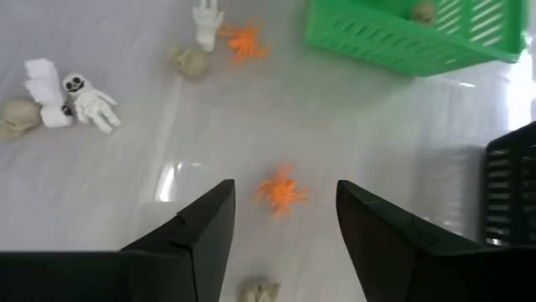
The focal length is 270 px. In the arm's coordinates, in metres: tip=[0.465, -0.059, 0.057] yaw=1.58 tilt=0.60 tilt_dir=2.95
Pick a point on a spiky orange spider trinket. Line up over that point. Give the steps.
Spiky orange spider trinket: pixel (281, 192)
Going straight down, the gripper lands at: (272, 201)
Offset right in the image ≈ 0.006 m
Offset up in the image ≈ 0.005 m
Image right, in the arm's axes = (cos(yaw), sin(yaw)) = (cos(1.58), sin(1.58)) = (-0.009, 1.000)
Image up, in the arm's axes = (-sin(yaw), cos(yaw)) = (-1.000, -0.009)
Move = offset right × image right + offset up × image up = 0.006 × (-0.009, 1.000) + 0.005 × (-1.000, -0.009) = (-0.005, 0.006) m
Target = tip + move = (0.465, -0.059) + (-0.005, 0.006) = (0.460, -0.053) m
Distance to move = √((-0.005)² + 0.006²) = 0.008 m
Lined up already (within 0.02 m)? 0.008 < 0.02, so yes
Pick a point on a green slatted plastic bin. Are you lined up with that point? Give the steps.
Green slatted plastic bin: pixel (402, 33)
Going straight down, the gripper lands at: (272, 201)
Offset right in the image ≈ 0.059 m
Offset up in the image ≈ 0.079 m
Image right, in the arm's axes = (cos(yaw), sin(yaw)) = (cos(1.58), sin(1.58)) = (-0.009, 1.000)
Image up, in the arm's axes = (-sin(yaw), cos(yaw)) = (-1.000, -0.009)
Move = offset right × image right + offset up × image up = 0.059 × (-0.009, 1.000) + 0.079 × (-1.000, -0.009) = (-0.080, 0.058) m
Target = tip + move = (0.465, -0.059) + (-0.080, 0.058) = (0.385, -0.001) m
Distance to move = √((-0.080)² + 0.058²) = 0.099 m
Lined up (within 0.02 m)? 0.099 ≥ 0.02, so no
